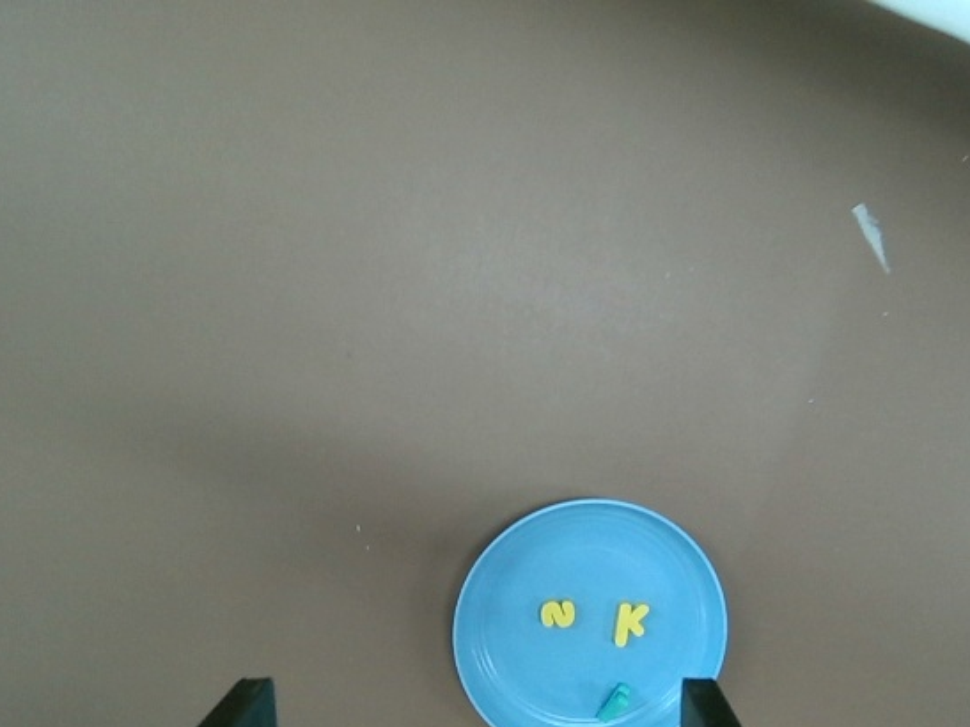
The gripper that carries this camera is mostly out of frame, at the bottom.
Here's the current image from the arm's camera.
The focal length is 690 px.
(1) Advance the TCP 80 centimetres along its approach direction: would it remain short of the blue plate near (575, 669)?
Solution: nope
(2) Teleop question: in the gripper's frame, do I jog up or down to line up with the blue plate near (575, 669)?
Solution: The gripper should go down.
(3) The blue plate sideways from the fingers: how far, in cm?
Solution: Estimate: 4.9 centimetres to the right.
